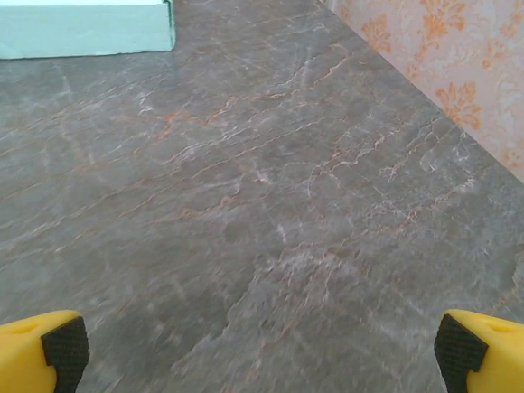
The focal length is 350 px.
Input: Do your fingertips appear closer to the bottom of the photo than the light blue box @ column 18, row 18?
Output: Yes.
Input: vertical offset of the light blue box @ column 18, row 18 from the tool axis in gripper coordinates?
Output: It's 7.6 cm up in the gripper's frame.
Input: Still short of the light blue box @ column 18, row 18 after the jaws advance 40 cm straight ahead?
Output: no
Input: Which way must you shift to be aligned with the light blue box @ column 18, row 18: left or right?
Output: For the light blue box @ column 18, row 18, it's left.
